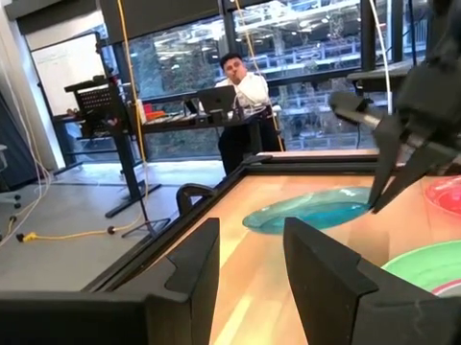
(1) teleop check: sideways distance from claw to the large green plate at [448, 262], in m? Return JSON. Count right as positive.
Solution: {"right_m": 0.191}
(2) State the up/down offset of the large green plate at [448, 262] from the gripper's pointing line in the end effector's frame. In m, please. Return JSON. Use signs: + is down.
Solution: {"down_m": 0.111}
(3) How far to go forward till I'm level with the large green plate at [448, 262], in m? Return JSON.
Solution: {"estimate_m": 0.136}
